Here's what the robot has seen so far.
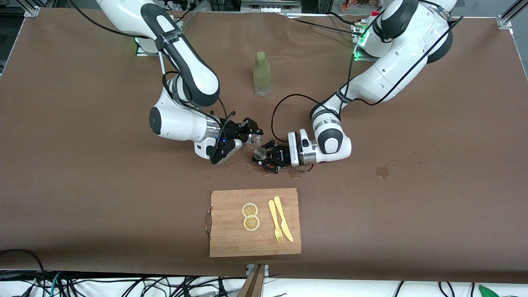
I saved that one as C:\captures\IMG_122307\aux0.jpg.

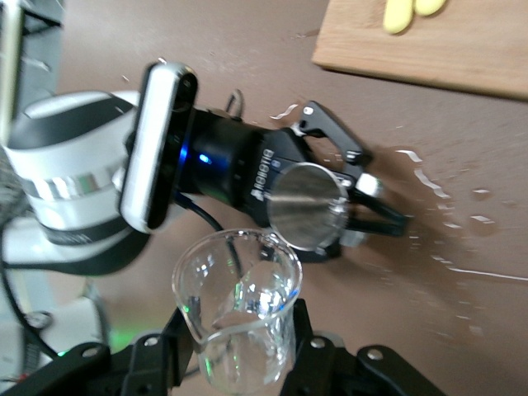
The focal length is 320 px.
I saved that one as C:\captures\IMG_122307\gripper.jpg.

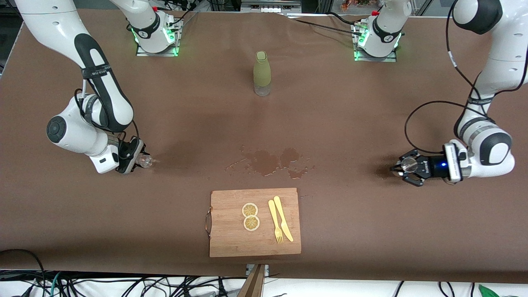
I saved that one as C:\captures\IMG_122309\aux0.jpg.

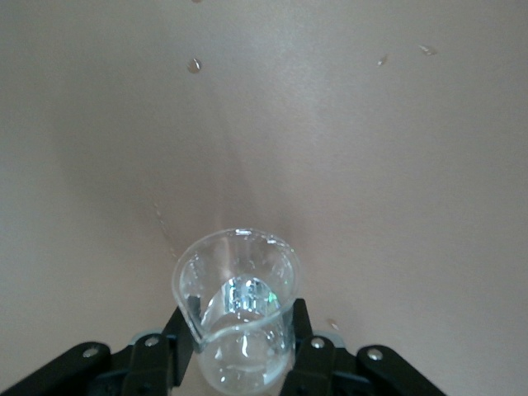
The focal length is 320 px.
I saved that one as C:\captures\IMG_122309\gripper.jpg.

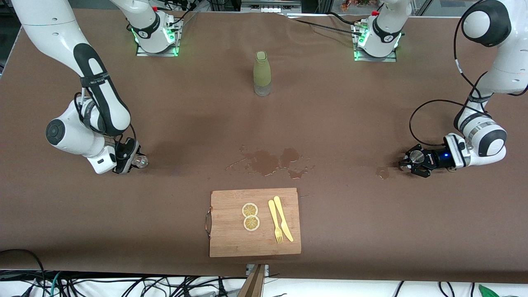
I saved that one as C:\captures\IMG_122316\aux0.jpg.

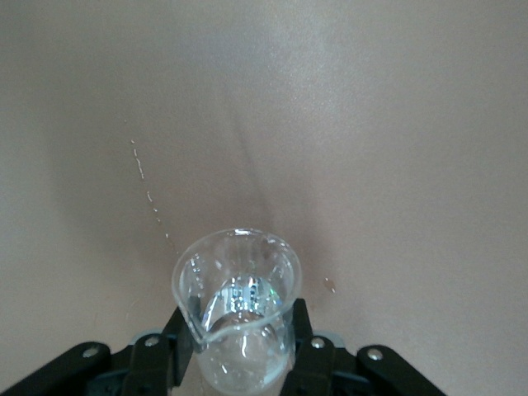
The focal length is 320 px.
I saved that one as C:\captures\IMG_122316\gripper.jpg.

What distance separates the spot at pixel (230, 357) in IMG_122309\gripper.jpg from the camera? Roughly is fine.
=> 14 cm
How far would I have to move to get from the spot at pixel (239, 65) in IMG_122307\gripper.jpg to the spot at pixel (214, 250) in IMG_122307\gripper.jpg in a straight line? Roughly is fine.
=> 34 cm
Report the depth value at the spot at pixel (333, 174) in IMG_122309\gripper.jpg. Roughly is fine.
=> 20 cm
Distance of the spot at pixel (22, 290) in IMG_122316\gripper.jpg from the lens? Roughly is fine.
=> 18 cm
